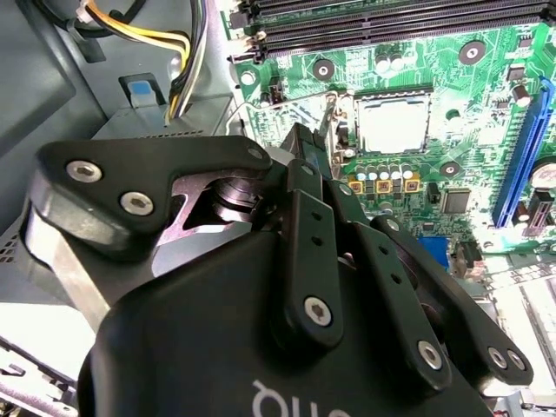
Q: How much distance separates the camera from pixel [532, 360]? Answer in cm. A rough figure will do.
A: 22 cm.
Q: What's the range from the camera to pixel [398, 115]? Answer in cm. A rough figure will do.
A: 20 cm.
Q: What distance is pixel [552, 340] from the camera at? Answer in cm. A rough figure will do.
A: 22 cm.
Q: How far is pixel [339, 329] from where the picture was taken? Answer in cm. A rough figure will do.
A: 7 cm.
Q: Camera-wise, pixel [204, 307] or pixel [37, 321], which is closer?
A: Pixel [204, 307].
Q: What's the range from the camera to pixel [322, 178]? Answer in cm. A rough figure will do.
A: 14 cm.
